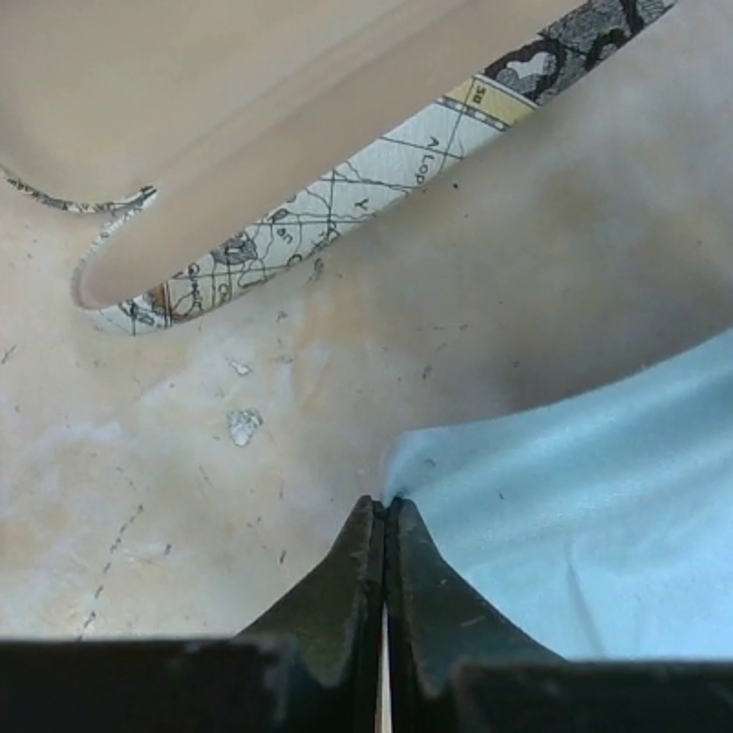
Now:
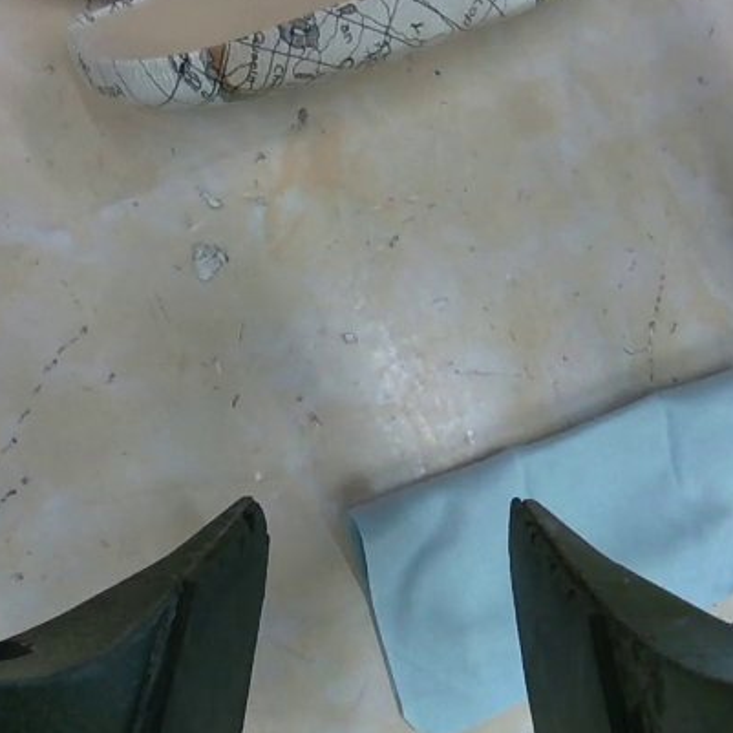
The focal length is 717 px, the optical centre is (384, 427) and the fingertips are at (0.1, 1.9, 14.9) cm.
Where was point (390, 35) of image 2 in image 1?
[334, 221]
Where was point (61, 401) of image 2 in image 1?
[127, 575]
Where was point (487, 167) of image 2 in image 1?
[522, 273]
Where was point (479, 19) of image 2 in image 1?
[435, 173]
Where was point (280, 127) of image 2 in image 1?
[298, 281]
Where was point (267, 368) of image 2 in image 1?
[310, 521]
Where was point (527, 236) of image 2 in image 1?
[578, 338]
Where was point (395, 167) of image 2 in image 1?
[420, 295]
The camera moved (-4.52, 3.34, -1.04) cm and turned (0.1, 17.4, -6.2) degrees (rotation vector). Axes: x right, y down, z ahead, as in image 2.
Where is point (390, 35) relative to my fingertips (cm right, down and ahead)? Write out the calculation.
Same point in image 1: (334, 221)
Lens distortion: small
Corrected for the turn = (334, 221) rotated by (-0.1, -17.4, 6.2) degrees = (129, 192)
Shift in x = 129 - 390 = -261 px
Pixels from centre = 129 - 384 = -255 px
Depth = (focal length * move right - pixels from centre * move ahead) / shift = (717 * (-4.52) - (-255) * (-1.04)) / (-261) = (-3240.84 - 265.2) / (-261) = -3506.04 / (-261) = 13.4 cm
Right of the camera = (x - centre x) * depth / focal length = (390 - 384) * 13.4 / 717 = 0.1 cm
Down from the camera = (y - centre y) * depth / focal length = (35 - 427) * 13.4 / 717 = -7.3 cm
Offset = (right, down, depth) - fingertips = (0.1, -7.3, 13.4) - (0.1, 1.9, 14.9) = (0.0, -9.2, -1.5) cm
Between the fingers? no
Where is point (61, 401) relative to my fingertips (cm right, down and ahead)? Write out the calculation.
Same point in image 1: (127, 575)
Lens distortion: small
Corrected for the turn = (127, 575) rotated by (-0.1, -17.4, 6.2) degrees = (-177, 557)
Shift in x = -177 - 61 = -238 px
Pixels from centre = -177 - 384 = -561 px
Depth = (focal length * move right - pixels from centre * move ahead) / shift = (717 * (-4.52) - (-561) * (-1.04)) / (-238) = (-3240.84 - 583.44) / (-238) = -3824.28 / (-238) = 16.1 cm
Right of the camera = (x - centre x) * depth / focal length = (61 - 384) * 16.1 / 717 = -7.3 cm
Down from the camera = (y - centre y) * depth / focal length = (401 - 427) * 16.1 / 717 = -0.6 cm
Offset = (right, down, depth) - fingertips = (-7.3, -0.6, 16.1) - (0.1, 1.9, 14.9) = (-7.4, -2.5, 1.2) cm
Between the fingers? no
